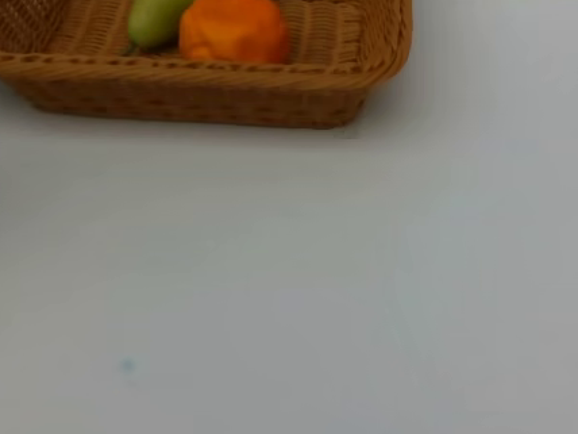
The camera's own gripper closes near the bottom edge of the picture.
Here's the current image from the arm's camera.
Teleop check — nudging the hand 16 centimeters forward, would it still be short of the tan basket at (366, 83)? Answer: yep
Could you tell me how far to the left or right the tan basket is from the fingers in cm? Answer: right 5.2 centimeters
